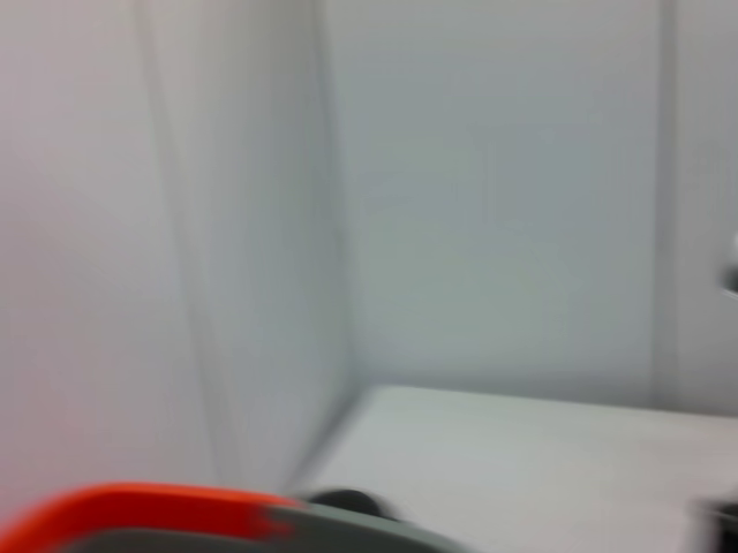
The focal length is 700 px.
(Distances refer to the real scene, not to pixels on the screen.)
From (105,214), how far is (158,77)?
118mm

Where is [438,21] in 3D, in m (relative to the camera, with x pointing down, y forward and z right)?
(-0.297, 0.805, 0.088)

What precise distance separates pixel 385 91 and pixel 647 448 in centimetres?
50.6

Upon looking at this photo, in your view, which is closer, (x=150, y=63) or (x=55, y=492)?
(x=55, y=492)

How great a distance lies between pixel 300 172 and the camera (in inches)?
28.68

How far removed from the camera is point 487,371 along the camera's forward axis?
0.94 m

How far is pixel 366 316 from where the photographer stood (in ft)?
3.15

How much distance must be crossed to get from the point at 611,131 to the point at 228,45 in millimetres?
446

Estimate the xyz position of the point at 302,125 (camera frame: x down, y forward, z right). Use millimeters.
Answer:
(-164, 736, -62)

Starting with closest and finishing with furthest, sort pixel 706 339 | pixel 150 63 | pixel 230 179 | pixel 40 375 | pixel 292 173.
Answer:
1. pixel 40 375
2. pixel 150 63
3. pixel 230 179
4. pixel 292 173
5. pixel 706 339

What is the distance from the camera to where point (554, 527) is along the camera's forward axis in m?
0.65

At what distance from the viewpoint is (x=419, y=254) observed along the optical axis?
0.91m

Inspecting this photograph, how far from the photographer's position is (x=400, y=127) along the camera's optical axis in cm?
86.2

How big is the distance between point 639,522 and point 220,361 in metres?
0.41

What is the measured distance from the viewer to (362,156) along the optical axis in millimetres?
889

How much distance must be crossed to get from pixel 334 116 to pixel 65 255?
19.50 inches

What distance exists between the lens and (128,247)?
0.47 metres

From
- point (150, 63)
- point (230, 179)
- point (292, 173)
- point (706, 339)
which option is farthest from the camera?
point (706, 339)

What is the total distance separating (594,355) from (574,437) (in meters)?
0.13

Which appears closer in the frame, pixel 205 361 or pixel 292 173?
pixel 205 361

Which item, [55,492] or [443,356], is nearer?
[55,492]

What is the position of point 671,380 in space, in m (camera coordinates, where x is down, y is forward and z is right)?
(0.122, 0.873, 0.382)

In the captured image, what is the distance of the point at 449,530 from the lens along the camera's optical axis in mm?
661
